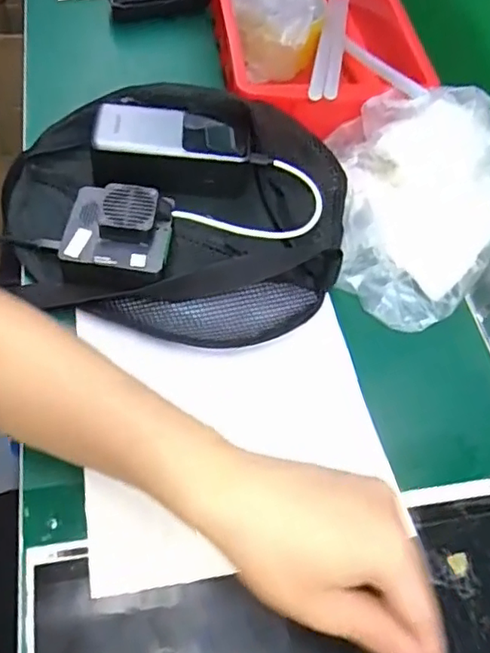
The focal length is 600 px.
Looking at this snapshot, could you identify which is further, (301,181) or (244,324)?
(301,181)

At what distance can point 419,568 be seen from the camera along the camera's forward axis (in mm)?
291

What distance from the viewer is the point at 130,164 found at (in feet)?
1.54

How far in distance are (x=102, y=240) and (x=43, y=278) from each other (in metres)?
0.06

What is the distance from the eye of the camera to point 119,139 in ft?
1.51

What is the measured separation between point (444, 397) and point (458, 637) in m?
0.17

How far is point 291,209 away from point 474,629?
0.31 meters

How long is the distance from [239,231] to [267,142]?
0.336ft

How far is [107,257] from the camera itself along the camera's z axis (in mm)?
428

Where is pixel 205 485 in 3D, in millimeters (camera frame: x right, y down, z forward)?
(-19, 73, 290)

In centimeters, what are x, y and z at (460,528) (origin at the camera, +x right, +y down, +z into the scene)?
(13.4, 12.5, 40.7)

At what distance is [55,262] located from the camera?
17.46 inches

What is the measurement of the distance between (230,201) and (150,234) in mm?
101

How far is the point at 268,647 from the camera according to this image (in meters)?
0.36

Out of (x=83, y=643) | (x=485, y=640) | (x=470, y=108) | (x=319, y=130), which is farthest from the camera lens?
(x=319, y=130)

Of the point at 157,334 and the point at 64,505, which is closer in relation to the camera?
the point at 64,505

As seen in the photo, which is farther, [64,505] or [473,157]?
[473,157]

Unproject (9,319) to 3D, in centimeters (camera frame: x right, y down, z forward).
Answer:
(-13.8, -0.5, 34.2)

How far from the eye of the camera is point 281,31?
0.53m

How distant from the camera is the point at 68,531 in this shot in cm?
37.1

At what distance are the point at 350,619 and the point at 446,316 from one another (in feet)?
0.84

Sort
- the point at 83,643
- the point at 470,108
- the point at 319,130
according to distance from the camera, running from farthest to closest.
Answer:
the point at 319,130
the point at 470,108
the point at 83,643

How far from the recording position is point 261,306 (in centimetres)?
45.2
